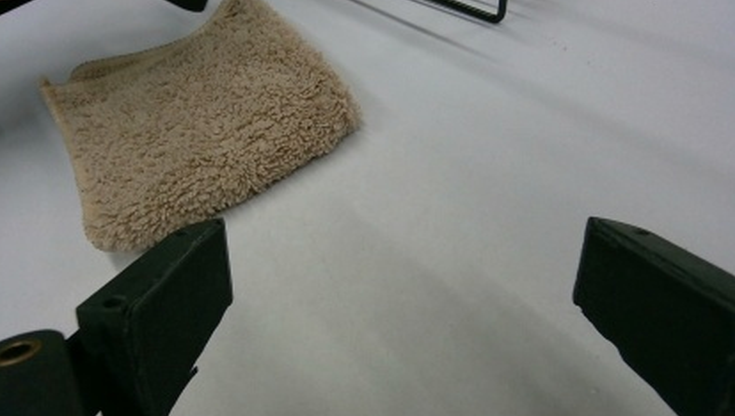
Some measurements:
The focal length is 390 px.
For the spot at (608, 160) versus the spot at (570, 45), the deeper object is the spot at (570, 45).
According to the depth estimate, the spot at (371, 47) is 22.0 cm from the camera.
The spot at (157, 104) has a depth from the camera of 19.9 cm.
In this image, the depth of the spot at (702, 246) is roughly 13.0 cm.
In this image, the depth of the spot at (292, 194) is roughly 17.0 cm.
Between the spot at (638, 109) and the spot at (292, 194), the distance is 15.5 cm.
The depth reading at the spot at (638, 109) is 16.6 cm.
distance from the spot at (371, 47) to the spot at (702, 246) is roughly 17.7 cm
